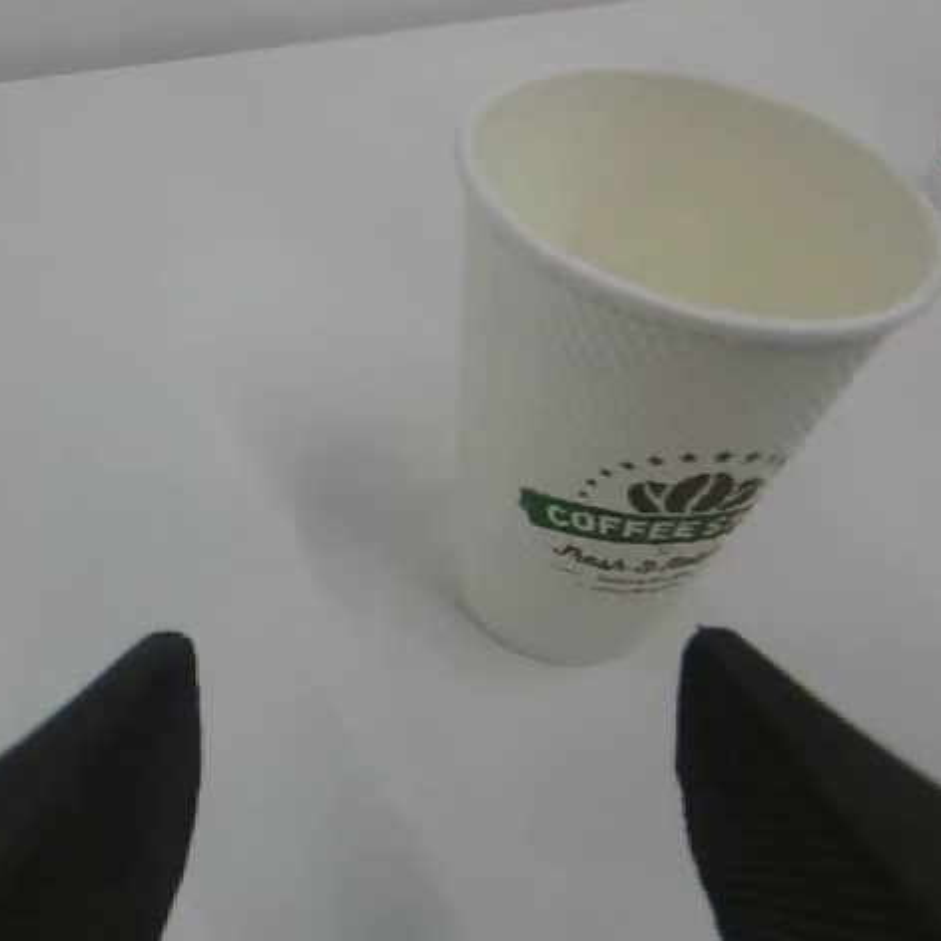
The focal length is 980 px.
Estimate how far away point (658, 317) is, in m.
0.149
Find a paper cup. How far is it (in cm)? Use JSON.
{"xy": [694, 254], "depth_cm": 22.8}
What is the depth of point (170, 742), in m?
0.104
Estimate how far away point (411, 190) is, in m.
0.396
